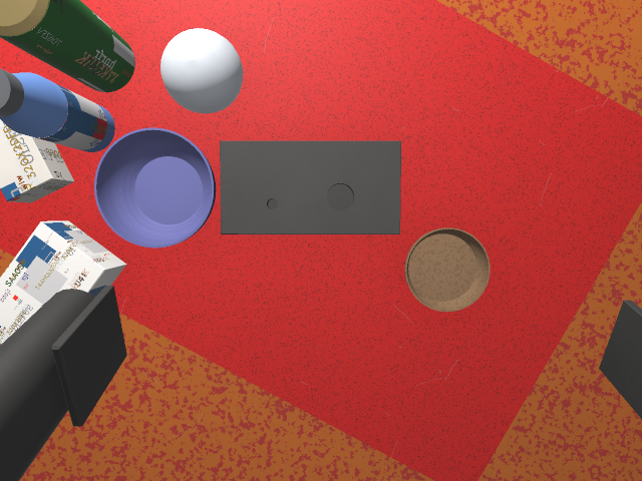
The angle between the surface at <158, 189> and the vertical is 90°.
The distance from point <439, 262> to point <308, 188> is 15 cm.
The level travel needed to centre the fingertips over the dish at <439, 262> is 11 cm.
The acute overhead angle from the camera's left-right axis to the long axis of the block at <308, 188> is 0°.
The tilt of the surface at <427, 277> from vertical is 90°.
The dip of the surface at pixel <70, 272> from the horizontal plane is 0°.
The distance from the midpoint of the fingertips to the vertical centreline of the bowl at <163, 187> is 16 cm.
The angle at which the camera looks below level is 87°.
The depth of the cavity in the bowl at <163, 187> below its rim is 4 cm.
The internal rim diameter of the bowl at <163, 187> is 10 cm.
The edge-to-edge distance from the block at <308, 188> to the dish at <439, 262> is 2 cm.
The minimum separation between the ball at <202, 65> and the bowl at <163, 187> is 2 cm.
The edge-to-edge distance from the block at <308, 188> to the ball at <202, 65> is 3 cm.
